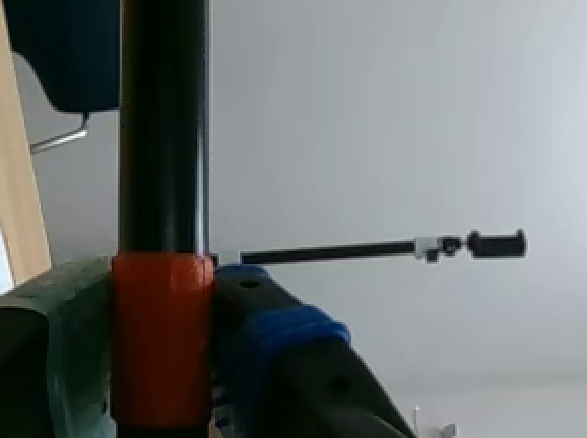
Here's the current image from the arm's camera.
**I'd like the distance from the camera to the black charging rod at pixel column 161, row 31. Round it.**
0.1 m.

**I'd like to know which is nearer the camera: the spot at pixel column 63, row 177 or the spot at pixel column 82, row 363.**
The spot at pixel column 82, row 363.

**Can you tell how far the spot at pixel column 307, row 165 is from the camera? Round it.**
1.9 m.

